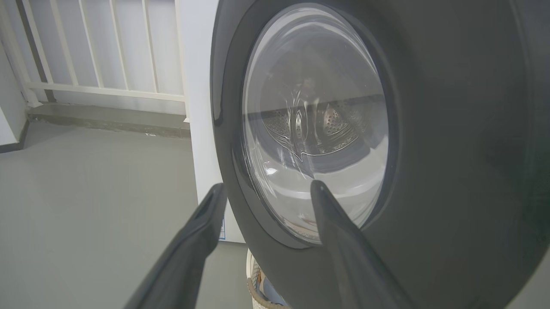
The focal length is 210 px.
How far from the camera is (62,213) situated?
0.72 meters

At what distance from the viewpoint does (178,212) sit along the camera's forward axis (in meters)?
0.77

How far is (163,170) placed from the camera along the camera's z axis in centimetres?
100.9

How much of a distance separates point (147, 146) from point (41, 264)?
2.460ft

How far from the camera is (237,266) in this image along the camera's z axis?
1.995 ft

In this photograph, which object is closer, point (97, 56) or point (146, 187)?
point (146, 187)

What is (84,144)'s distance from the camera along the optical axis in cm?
117.1

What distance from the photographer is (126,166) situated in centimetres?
101.9

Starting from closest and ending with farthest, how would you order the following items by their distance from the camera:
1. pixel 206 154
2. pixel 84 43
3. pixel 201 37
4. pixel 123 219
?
pixel 201 37
pixel 206 154
pixel 123 219
pixel 84 43

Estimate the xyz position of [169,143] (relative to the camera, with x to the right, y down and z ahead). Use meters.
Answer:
(-0.617, -0.029, 1.256)

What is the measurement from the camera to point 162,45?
3.724ft

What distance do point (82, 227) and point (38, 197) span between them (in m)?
0.30

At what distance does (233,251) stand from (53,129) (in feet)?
4.99

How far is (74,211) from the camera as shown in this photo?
2.399 ft

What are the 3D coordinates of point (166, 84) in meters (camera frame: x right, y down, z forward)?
(-0.624, -0.376, 1.242)

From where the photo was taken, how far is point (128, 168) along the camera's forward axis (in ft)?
3.30

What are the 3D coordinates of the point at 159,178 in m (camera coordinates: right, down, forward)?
(-0.509, 0.136, 0.950)

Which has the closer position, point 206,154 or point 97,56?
point 206,154

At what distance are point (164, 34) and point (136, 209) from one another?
2.933ft

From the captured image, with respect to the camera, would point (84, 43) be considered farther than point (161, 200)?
Yes

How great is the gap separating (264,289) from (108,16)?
1.45 metres

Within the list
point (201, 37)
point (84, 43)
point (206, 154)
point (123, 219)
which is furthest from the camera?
point (84, 43)

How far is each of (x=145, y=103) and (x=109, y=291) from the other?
117.0cm
